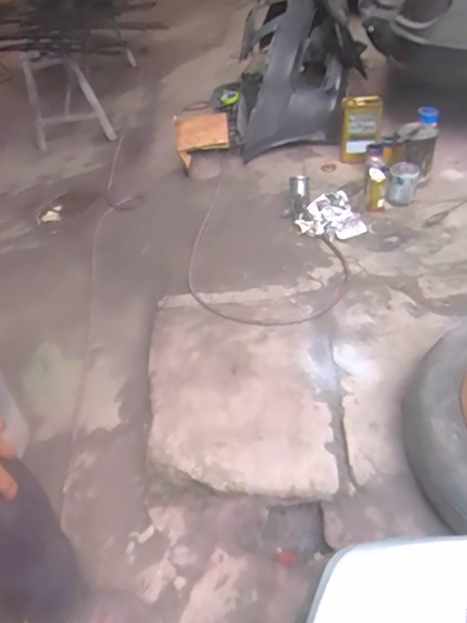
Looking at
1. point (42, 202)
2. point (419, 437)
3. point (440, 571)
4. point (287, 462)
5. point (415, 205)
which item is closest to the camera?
point (440, 571)

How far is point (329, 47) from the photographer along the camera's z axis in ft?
7.170

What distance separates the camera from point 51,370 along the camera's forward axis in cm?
155.6

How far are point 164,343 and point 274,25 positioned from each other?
159.0 cm

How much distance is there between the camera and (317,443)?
1169mm

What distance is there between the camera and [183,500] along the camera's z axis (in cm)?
115.9

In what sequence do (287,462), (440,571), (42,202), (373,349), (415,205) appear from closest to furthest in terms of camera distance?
(440,571)
(287,462)
(373,349)
(415,205)
(42,202)

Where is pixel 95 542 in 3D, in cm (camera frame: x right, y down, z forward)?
(-31.1, 51.9, 111.6)

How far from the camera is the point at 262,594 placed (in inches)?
41.46

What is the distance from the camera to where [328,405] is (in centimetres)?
123.8

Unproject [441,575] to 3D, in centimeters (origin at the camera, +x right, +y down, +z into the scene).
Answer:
(28.9, 36.5, 67.4)

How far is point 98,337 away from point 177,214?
745 millimetres

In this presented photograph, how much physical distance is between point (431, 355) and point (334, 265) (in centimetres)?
59.3

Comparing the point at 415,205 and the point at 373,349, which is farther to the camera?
the point at 415,205

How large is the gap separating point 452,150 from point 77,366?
189.7 cm

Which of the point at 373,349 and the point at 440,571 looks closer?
the point at 440,571

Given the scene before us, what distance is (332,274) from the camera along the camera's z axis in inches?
62.67

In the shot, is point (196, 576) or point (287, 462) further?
point (287, 462)

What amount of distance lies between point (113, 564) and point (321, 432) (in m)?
0.553

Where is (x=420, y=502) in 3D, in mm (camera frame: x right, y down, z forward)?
(400, 408, 1042)

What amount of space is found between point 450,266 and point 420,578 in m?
1.078

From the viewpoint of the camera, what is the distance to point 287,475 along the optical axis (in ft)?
3.693

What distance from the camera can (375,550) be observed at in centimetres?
72.7
